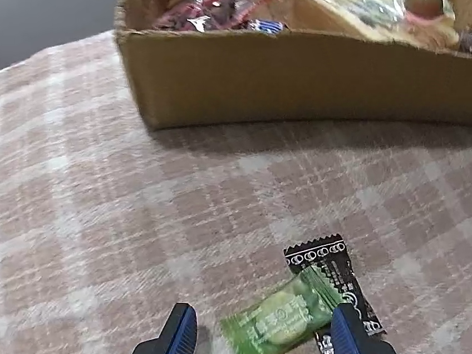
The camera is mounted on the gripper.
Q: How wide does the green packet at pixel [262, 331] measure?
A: Approximately 0.9 inches.
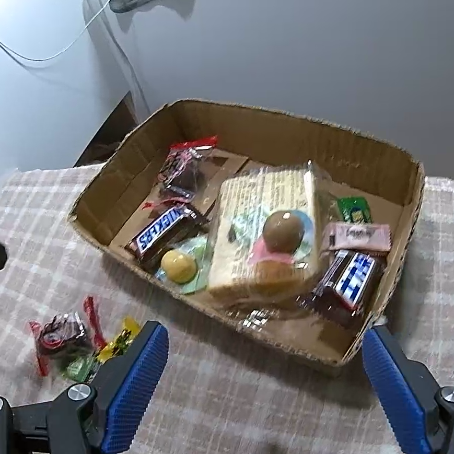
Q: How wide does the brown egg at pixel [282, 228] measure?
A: Approximately 1.0 inches.
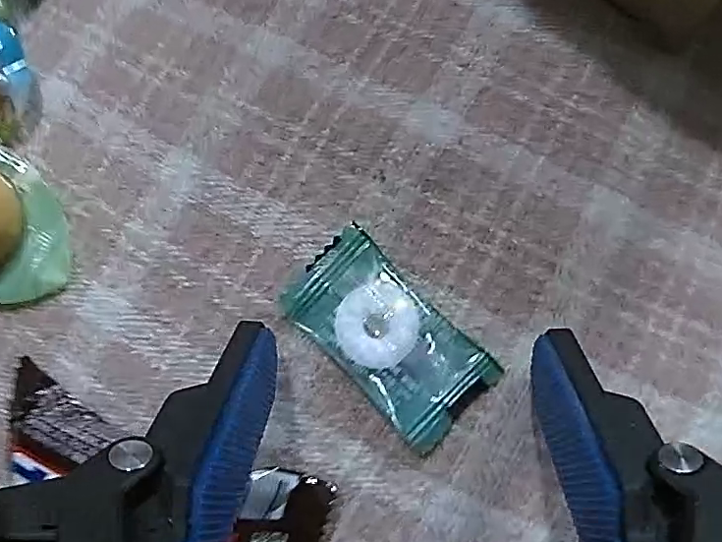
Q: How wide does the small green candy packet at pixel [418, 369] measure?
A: Approximately 0.9 inches.
